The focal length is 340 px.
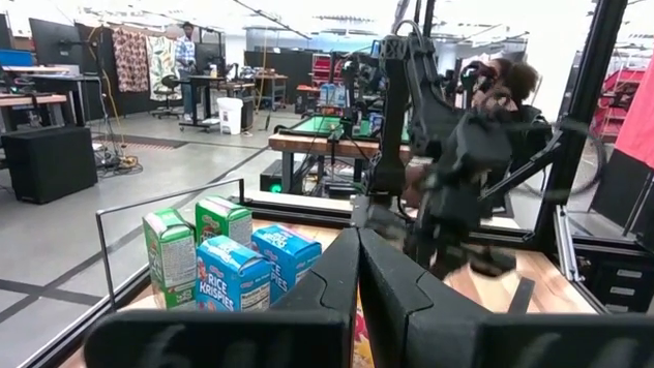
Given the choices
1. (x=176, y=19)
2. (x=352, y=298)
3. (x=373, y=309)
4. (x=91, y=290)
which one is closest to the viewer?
(x=352, y=298)

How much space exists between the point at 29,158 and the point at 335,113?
2.275 meters

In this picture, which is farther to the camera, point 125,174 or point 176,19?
point 176,19

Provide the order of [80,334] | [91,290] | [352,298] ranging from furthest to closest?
[91,290], [80,334], [352,298]

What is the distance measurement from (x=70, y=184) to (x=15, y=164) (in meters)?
0.367

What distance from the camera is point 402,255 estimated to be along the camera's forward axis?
0.271 feet

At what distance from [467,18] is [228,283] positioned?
469.4 centimetres

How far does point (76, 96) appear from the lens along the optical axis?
3405 mm

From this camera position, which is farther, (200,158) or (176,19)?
(176,19)

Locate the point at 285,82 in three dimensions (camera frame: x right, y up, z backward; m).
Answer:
(-0.608, 1.478, -4.887)

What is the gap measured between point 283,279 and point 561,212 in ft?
1.974

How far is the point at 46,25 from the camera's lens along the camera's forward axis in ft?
10.928

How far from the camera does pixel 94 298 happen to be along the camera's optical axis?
5.430 feet

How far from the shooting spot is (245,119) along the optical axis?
504.4 centimetres

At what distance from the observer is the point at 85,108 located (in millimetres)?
3578

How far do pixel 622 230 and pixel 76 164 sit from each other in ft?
14.764

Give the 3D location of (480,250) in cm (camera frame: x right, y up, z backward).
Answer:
(19.2, -8.3, -41.3)

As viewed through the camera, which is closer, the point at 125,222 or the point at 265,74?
the point at 125,222

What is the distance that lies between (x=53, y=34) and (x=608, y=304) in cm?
464.9

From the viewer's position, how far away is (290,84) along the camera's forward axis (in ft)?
16.140

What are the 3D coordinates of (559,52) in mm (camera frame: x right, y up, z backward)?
(2803, 1590, -3986)

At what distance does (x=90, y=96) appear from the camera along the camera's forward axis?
372.1 cm

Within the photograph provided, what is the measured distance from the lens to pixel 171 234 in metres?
0.359
